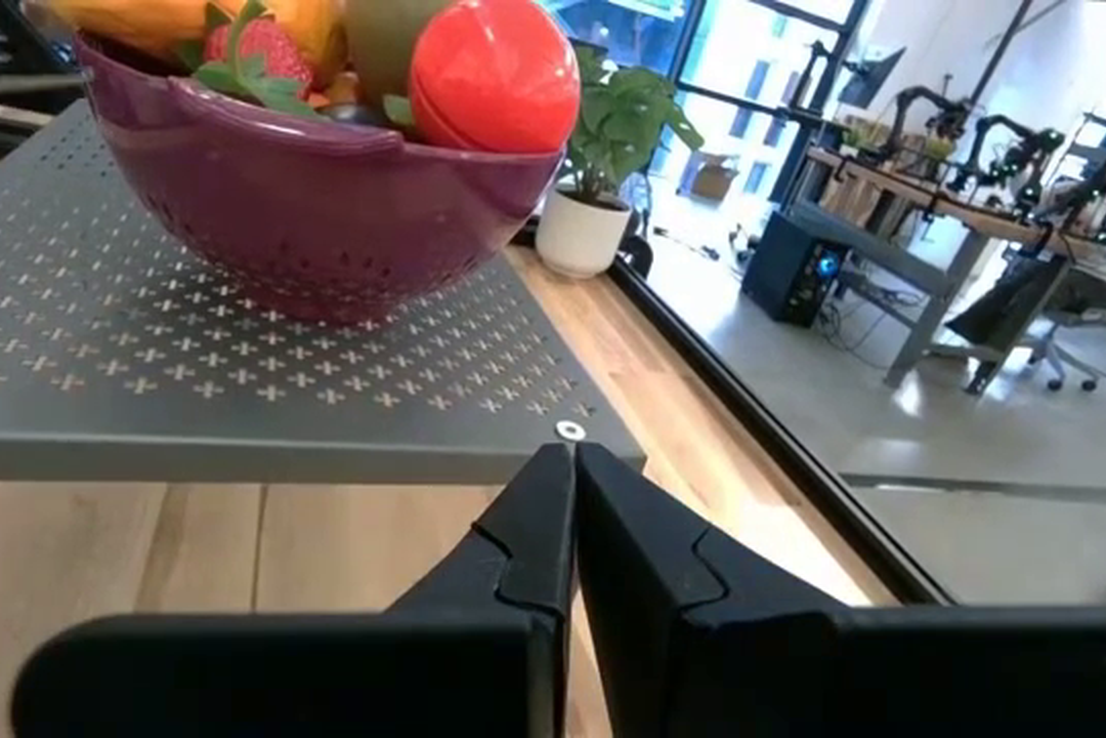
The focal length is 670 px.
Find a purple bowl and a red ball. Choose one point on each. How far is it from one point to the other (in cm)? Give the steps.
Purple bowl: pixel (347, 216), depth ≈ 16.2 cm
Red ball: pixel (496, 78), depth ≈ 18.9 cm
Difference in the image plane ≈ 5.7 cm
Depth difference = 18.9 - 16.2 = 2.7 cm
Distance = sqrt(difference in the image plane^2 + depth difference^2) = sqrt(5.7^2 + 2.7^2) = 6.3 cm
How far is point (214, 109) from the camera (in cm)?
14.1
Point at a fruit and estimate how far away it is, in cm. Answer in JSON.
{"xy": [384, 44], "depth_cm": 22.2}
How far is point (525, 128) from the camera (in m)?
0.193
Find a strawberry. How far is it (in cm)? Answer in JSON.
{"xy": [265, 39], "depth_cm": 18.1}
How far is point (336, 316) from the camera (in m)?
0.209
